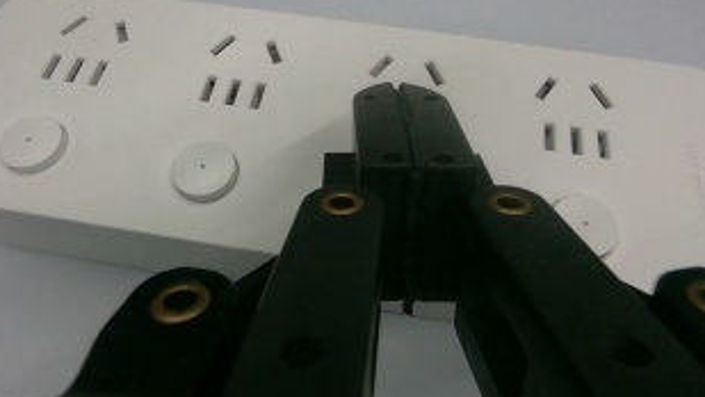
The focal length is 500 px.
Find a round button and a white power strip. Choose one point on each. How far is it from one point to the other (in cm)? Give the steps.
Round button: pixel (204, 165), depth ≈ 11.1 cm
White power strip: pixel (131, 126), depth ≈ 11.8 cm
Offset across the image ≈ 2.2 cm
Depth offset = 11.8 - 11.1 = 0.7 cm
Straight-line distance = √(offset across the image² + depth offset²) = √(2.2² + 0.7²) = 2.3 cm
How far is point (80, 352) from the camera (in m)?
0.12
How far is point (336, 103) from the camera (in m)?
0.12
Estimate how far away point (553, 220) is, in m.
0.07
